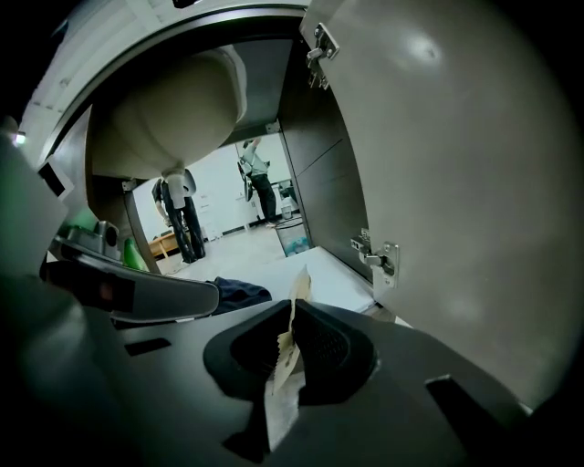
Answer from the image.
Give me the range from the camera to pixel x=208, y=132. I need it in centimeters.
Somewhere near 28.6 centimeters.
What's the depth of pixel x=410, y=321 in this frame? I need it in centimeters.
About 12.1 centimeters from the camera.
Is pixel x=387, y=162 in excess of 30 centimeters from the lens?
no
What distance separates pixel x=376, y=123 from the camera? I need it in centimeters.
Roughly 10.0 centimeters from the viewpoint.
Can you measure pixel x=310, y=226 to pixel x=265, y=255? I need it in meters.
Somewhere around 1.031 meters.
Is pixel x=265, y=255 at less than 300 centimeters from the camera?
yes
